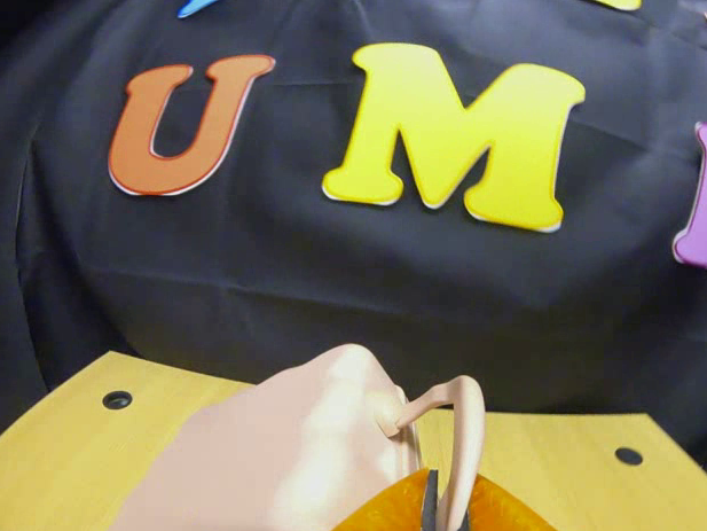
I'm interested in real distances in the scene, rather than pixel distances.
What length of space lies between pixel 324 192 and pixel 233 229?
15.1 cm

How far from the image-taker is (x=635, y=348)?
0.460 meters

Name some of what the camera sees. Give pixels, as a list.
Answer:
- pale pink suitcase lid [251,487]

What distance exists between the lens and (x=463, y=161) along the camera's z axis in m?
0.454

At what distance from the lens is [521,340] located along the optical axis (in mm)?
487

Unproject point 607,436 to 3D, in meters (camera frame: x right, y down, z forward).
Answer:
(0.397, 0.310, 0.415)

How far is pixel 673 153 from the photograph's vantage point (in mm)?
394

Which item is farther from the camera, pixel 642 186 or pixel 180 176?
pixel 180 176

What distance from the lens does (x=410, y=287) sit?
1.622ft

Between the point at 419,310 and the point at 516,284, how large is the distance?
0.471 ft

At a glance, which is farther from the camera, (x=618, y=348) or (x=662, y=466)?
(x=618, y=348)

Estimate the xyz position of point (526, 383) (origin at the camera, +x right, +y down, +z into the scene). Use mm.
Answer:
(272, 214, 503)

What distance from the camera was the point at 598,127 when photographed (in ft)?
1.358

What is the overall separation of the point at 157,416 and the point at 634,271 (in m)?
0.754

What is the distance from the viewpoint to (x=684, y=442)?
0.455m

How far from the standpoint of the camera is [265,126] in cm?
49.8

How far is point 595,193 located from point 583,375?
34.3 centimetres
